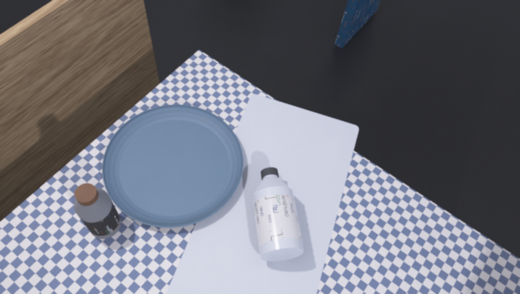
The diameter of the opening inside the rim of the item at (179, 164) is 0.24 metres.
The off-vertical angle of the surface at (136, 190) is 90 deg.
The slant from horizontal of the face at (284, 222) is 10 deg.
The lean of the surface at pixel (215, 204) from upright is 66 deg.
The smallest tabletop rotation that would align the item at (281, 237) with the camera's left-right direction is 83 deg.
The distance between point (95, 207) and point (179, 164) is 0.19 metres.
